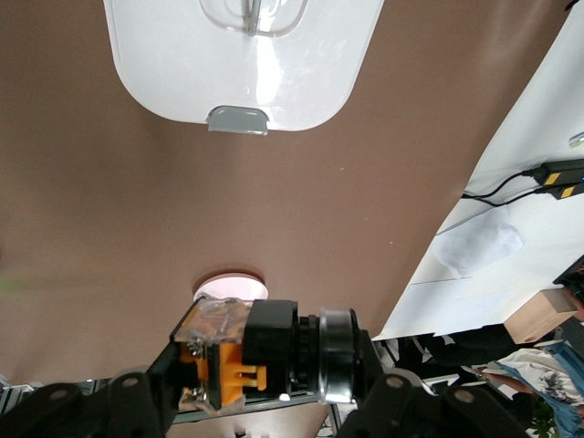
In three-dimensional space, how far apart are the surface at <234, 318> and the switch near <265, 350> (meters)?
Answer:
0.021
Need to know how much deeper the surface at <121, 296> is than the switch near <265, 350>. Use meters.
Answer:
0.712
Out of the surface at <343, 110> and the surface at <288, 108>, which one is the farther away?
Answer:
surface at <343, 110>
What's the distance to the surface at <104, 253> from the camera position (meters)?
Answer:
0.714
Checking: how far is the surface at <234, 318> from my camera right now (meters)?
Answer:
0.133
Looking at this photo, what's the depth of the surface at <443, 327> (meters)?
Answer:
1.356
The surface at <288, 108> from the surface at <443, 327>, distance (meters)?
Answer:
1.253
